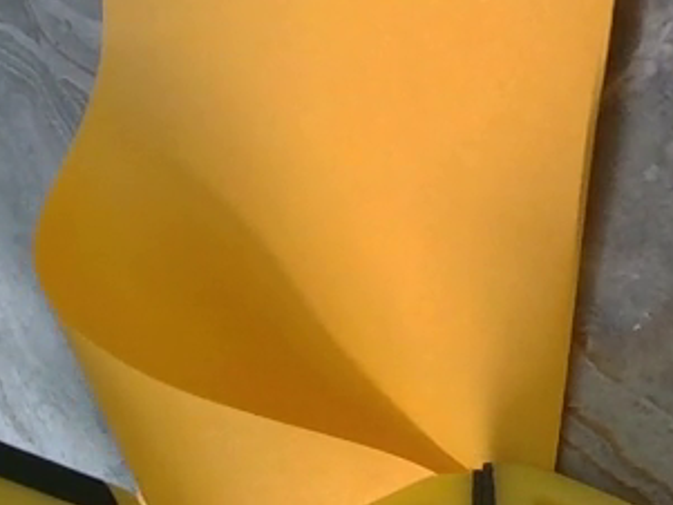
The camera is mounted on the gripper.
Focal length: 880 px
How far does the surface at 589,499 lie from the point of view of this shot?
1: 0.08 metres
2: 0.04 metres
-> 1: 0.08 metres
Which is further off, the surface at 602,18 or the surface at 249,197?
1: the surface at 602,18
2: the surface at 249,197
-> 2: the surface at 249,197
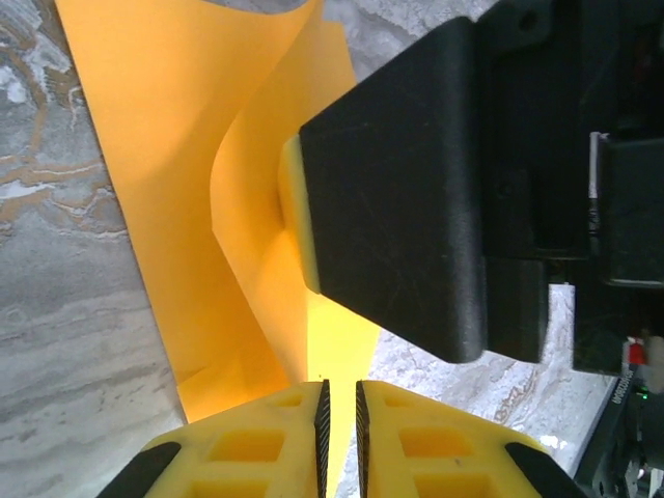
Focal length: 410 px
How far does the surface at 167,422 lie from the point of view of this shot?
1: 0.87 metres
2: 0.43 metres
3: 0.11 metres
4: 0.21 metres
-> 3: 0.11 metres
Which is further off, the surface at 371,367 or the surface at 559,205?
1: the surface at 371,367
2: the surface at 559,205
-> 1: the surface at 371,367
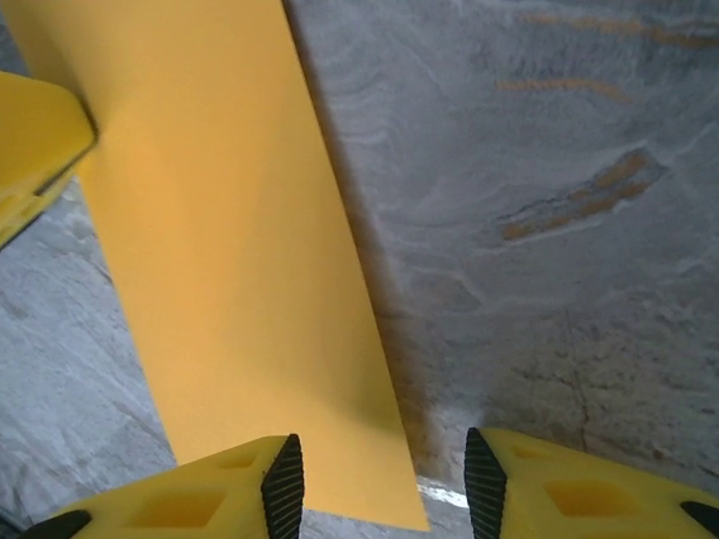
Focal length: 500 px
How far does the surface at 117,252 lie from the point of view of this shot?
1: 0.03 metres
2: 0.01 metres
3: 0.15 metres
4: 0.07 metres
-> 3: 0.15 metres
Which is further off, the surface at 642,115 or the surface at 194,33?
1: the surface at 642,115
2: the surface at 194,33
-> 2: the surface at 194,33
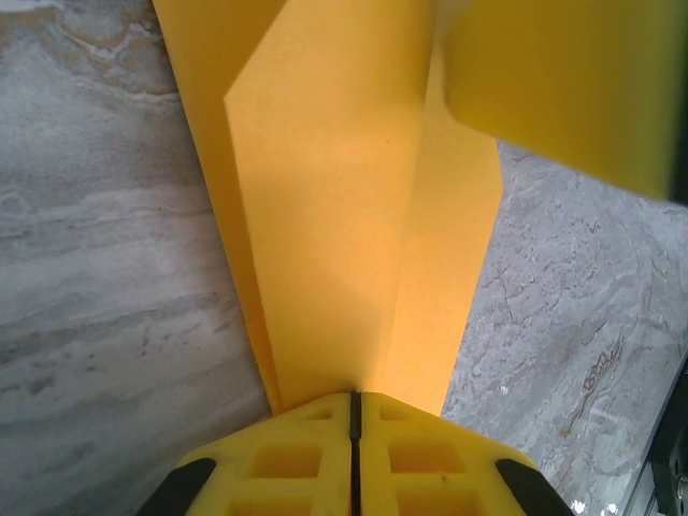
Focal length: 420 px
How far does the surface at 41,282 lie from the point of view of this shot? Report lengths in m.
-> 0.06 metres
